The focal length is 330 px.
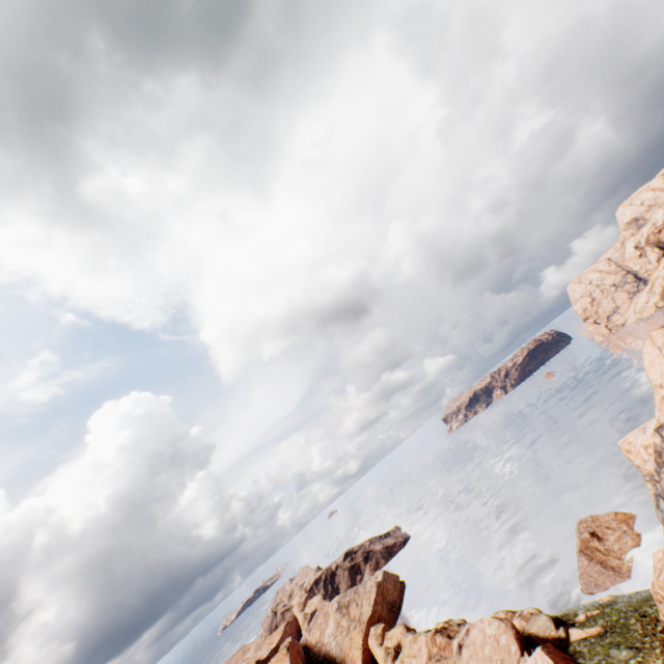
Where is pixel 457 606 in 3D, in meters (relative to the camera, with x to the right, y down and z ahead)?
(22.38, 49.13, 59.44)

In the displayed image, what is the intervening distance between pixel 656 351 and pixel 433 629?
1731 inches

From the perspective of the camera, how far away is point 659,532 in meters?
42.4

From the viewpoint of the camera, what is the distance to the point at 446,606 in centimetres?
6162

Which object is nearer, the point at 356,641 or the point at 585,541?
the point at 585,541

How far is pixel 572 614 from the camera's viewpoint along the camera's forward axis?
40.2 meters

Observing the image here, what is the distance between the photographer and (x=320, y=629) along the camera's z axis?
3068 inches

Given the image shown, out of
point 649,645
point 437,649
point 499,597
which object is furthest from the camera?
point 499,597

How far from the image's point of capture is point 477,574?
63.3 m

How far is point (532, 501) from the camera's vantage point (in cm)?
7181

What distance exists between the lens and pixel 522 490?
7994 cm

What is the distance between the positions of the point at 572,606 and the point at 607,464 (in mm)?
32223

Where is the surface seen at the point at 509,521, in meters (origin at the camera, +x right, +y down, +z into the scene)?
(38.39, 40.85, 71.62)

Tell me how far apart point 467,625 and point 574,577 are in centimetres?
1822

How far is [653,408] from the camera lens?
69125mm

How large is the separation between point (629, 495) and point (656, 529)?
33.2ft

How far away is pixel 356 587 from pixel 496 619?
169ft

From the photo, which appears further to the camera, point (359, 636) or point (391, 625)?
point (391, 625)

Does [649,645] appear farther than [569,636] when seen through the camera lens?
No

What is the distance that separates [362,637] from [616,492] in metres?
52.0

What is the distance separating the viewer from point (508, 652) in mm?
34656

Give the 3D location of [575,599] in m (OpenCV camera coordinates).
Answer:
(31.42, 34.50, 42.88)

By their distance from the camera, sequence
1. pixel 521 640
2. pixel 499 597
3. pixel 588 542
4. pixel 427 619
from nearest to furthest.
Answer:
pixel 521 640, pixel 588 542, pixel 499 597, pixel 427 619
